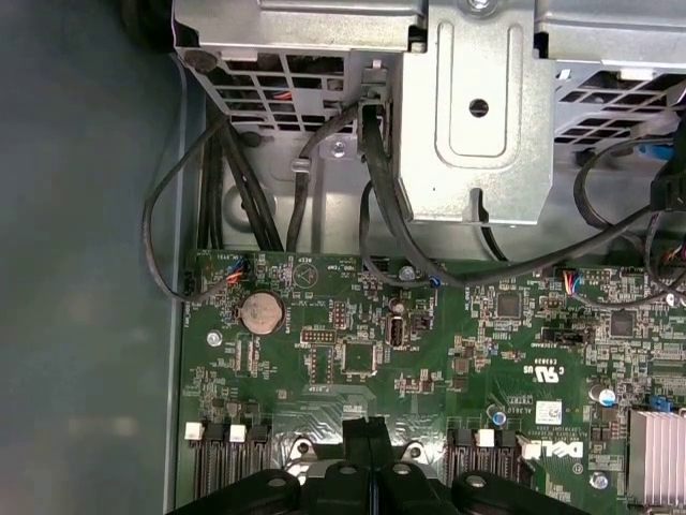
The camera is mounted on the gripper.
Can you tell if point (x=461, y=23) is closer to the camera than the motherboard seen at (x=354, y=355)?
yes
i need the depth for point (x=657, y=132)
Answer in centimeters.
roughly 19.3 centimeters
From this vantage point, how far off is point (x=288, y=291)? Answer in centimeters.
roughly 21.2 centimeters
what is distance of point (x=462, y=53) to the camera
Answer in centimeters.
roughly 13.2 centimeters
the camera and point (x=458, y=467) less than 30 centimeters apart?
yes
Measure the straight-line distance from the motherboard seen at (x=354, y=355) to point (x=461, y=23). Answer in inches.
roughly 5.8 inches
